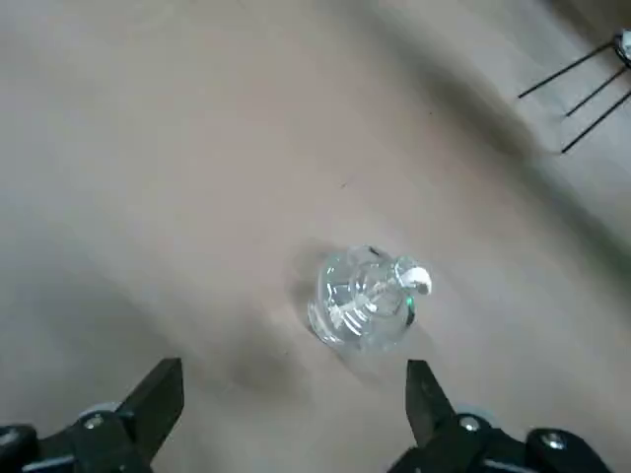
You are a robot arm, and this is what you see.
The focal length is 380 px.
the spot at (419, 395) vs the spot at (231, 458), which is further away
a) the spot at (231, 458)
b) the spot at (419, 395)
a) the spot at (231, 458)
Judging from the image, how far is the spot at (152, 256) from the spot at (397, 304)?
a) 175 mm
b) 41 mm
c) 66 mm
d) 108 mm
a) 175 mm
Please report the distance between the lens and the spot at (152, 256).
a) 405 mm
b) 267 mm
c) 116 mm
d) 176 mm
b) 267 mm
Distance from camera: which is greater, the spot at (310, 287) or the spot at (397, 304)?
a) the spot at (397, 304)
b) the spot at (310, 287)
b) the spot at (310, 287)
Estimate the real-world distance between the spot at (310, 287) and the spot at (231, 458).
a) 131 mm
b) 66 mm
a) 131 mm
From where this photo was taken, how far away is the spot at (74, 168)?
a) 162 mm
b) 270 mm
b) 270 mm
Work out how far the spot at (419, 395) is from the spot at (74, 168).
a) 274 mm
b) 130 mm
a) 274 mm
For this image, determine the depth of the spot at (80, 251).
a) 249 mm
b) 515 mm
a) 249 mm
